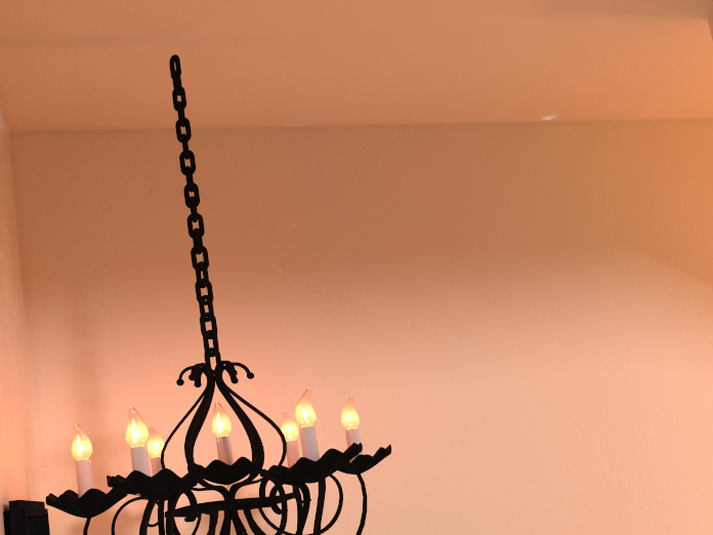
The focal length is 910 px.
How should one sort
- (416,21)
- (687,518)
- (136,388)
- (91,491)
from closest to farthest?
(91,491) < (416,21) < (136,388) < (687,518)

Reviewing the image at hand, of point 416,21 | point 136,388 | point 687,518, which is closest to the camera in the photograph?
point 416,21

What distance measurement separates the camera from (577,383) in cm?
232

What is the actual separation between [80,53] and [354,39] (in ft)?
1.83

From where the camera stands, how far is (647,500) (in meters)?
2.28

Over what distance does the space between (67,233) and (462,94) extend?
1.01m

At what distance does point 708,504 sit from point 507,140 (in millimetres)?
1097

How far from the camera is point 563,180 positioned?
249 centimetres

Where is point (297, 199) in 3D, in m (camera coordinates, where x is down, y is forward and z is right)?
(-0.17, 2.28, -0.15)

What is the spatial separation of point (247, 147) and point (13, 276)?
2.21 ft

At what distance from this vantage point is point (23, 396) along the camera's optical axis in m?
1.80

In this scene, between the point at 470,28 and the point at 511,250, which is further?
the point at 511,250

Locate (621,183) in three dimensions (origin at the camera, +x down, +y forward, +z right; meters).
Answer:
(-0.23, 2.53, 0.73)

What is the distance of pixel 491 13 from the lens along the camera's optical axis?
1924 millimetres

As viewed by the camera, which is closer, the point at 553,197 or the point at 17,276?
the point at 17,276

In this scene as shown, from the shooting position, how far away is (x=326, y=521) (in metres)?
2.07

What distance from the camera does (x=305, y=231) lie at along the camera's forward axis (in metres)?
2.26

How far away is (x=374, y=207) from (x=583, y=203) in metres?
0.59

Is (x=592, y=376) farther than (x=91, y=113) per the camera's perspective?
Yes

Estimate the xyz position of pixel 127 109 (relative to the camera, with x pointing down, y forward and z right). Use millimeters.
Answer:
(-362, 2133, -526)

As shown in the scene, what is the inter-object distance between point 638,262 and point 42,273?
1.53m

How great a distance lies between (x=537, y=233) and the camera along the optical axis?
2418 millimetres

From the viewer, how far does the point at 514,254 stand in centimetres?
238
